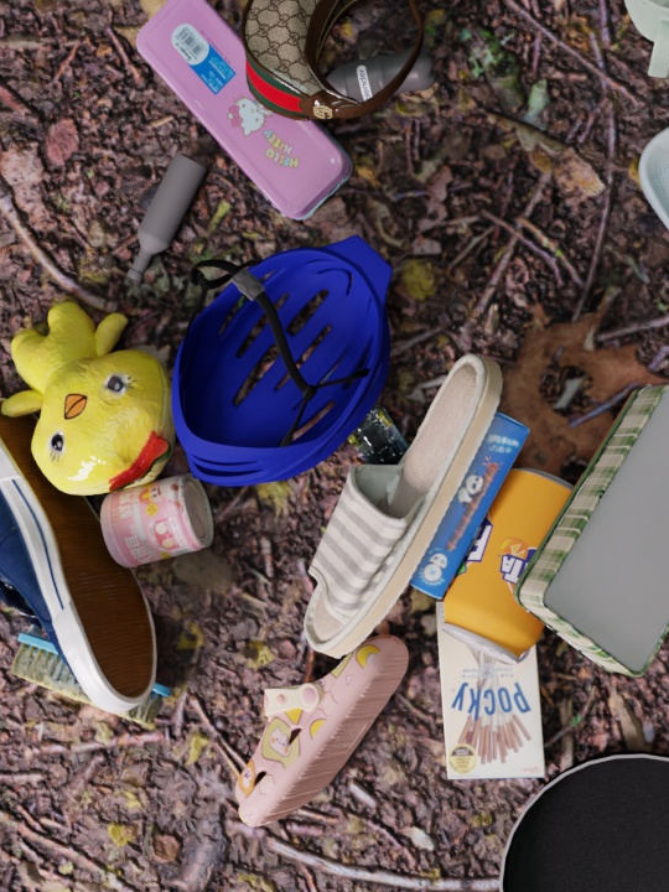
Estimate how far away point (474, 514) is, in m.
0.896
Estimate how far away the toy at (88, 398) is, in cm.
95.5
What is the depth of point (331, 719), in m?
0.905
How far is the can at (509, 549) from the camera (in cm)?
89.6
